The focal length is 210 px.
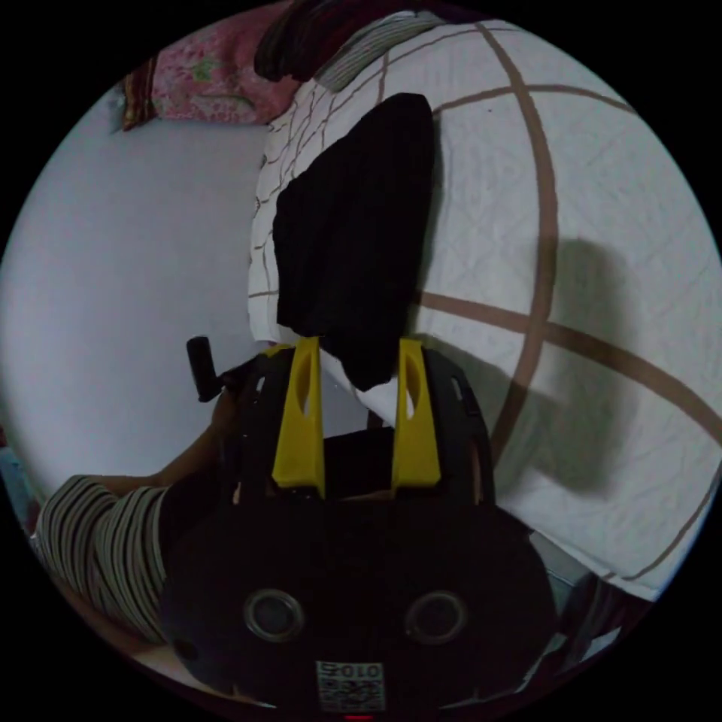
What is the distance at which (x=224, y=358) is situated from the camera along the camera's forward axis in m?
1.125

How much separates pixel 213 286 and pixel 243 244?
316 mm

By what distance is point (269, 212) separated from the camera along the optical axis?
834mm

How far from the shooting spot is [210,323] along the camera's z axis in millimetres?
1029

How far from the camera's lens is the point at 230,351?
3.749ft

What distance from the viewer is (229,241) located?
3.209ft

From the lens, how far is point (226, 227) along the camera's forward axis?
93.9cm

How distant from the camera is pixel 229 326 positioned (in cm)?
110.7

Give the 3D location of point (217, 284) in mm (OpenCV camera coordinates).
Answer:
(-844, -491, 1006)

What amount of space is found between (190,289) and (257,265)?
42.8 centimetres

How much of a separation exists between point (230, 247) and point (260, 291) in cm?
41.5

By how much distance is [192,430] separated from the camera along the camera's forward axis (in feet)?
3.365

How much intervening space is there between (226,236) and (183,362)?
2.581 feet

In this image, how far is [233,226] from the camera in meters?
0.962

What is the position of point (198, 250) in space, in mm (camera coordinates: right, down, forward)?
(-938, -678, 878)

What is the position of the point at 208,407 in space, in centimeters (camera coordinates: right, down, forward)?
(-95.0, 24.4, 109.1)

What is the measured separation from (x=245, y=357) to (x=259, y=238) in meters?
0.719
